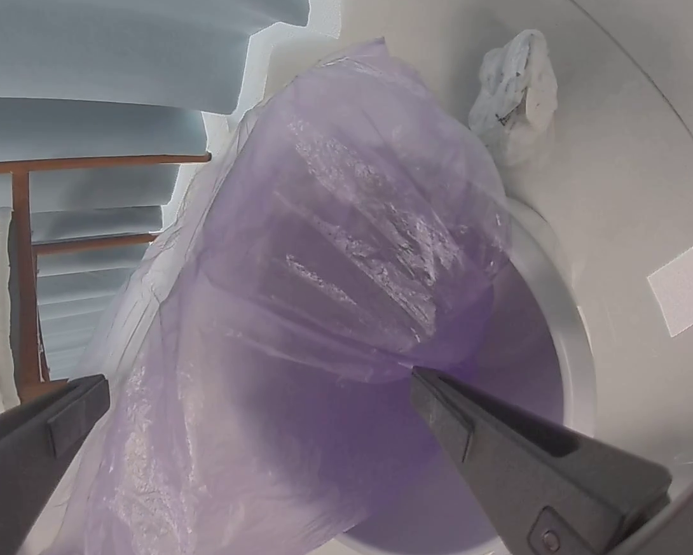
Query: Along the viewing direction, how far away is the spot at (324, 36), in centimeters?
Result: 37.7 cm.
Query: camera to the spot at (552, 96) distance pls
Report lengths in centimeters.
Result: 23.0 cm.
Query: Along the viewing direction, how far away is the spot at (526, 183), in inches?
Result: 11.5 in.
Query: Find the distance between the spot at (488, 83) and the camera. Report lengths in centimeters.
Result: 25.6 cm.
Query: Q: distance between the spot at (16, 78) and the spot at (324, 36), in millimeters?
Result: 420 mm.
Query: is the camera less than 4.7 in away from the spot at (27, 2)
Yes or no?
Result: No.
